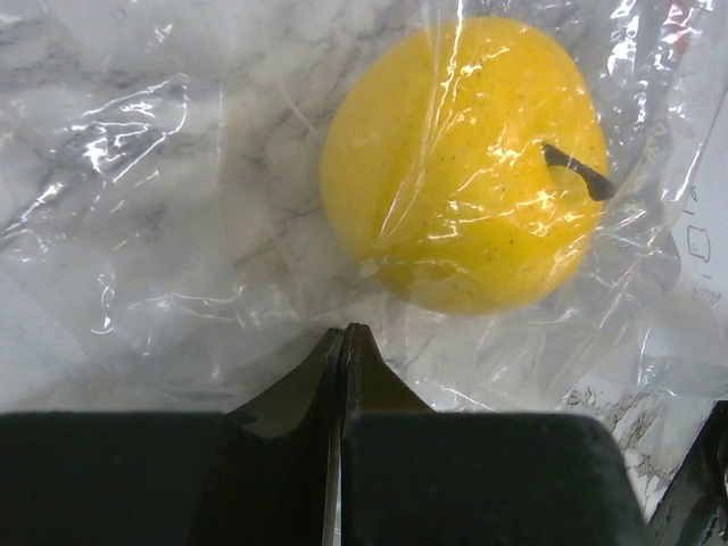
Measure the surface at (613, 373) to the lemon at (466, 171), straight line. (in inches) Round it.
8

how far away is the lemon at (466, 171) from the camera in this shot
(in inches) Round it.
4

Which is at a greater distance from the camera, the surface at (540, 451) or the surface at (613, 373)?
surface at (613, 373)

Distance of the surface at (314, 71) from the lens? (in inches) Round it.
6

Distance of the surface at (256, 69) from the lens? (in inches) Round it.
5

